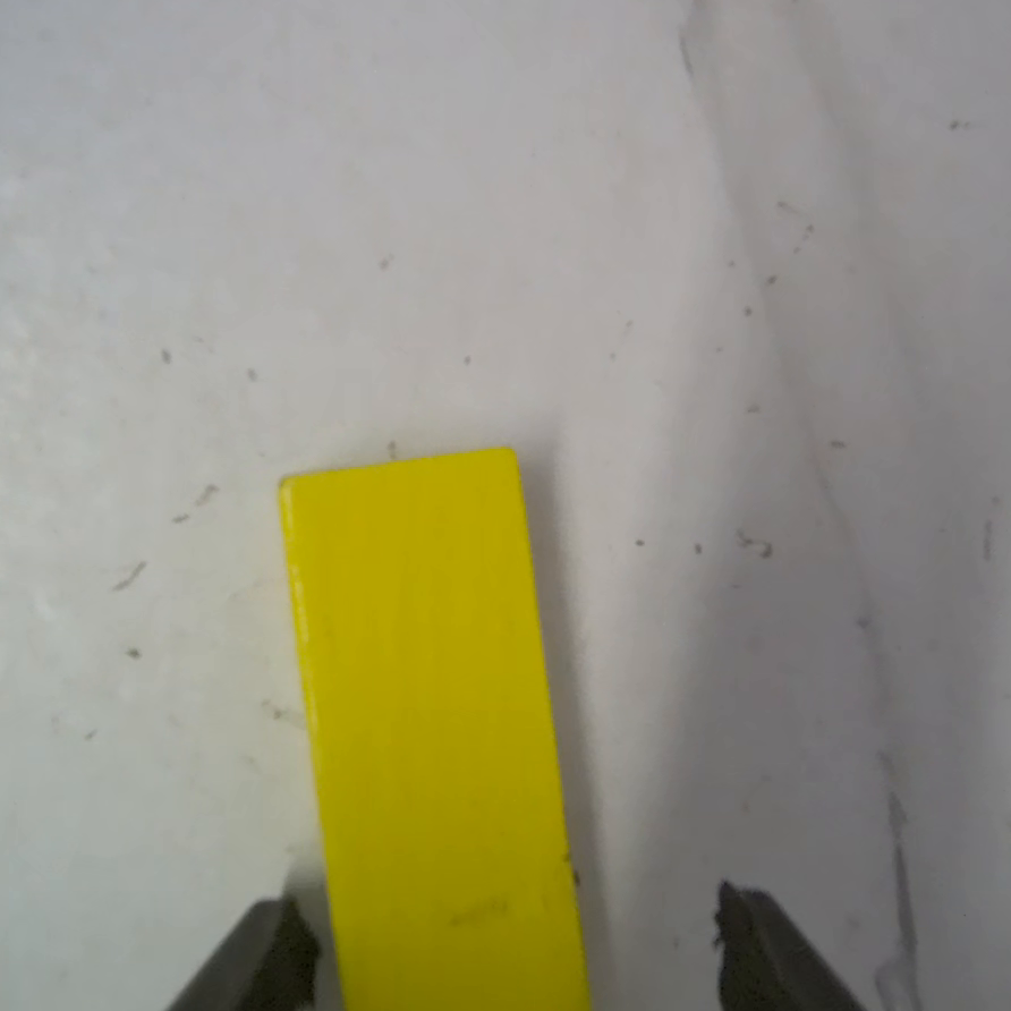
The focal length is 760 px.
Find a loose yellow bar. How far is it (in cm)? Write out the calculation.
Position in the image: (428, 724)
Endpoints: (325, 853), (564, 822)
Apparent size = √((564 − 325)² + (853 − 822)²) = 241 px
Physical size ≈ 2.8 cm
Distance = focal length × physical size / apparent size = 760 × 2.8 / 241 = 8.8 cm
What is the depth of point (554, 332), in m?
0.111
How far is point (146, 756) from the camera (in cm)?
9.7
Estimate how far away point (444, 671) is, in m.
0.091
